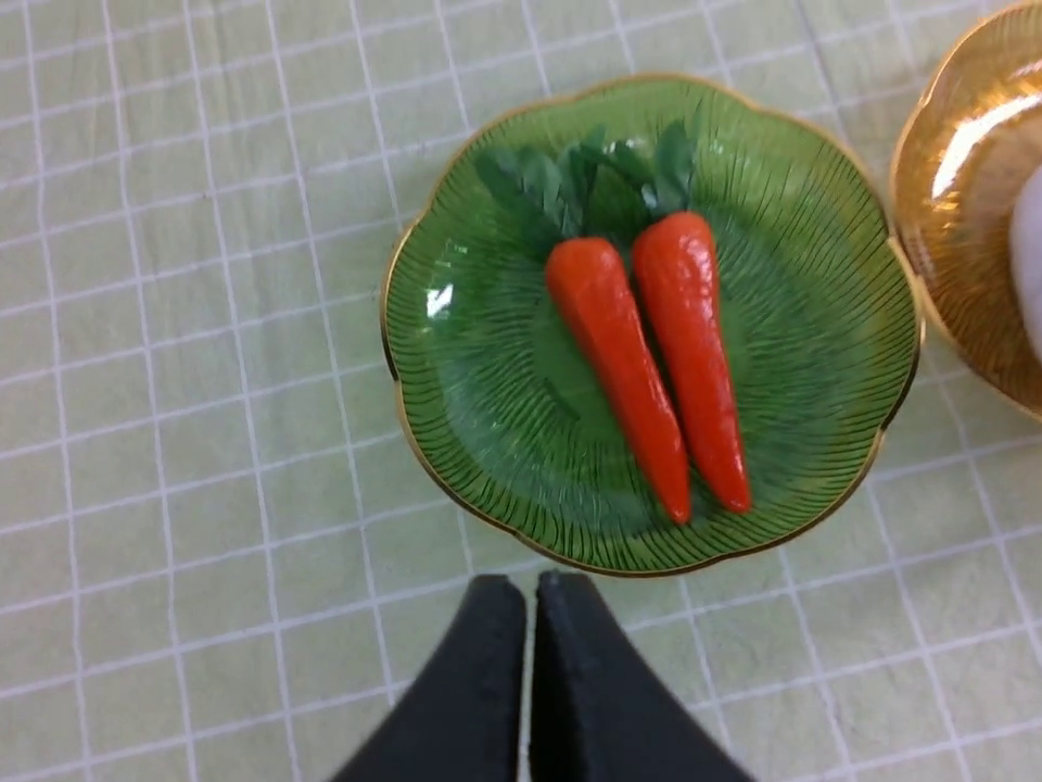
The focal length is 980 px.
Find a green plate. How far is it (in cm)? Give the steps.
Pixel: (509, 425)
Endpoints: (423, 211), (879, 443)
Apparent span = √((879 - 423)² + (443 - 211)²) = 512 px
Actual span ≈ 23.8 cm
Depth = focal length · actual span / apparent span = 980 · 23.8 / 512 = 45.6 cm
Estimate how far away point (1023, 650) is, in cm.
43.6
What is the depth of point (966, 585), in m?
0.445
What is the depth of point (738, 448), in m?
0.450
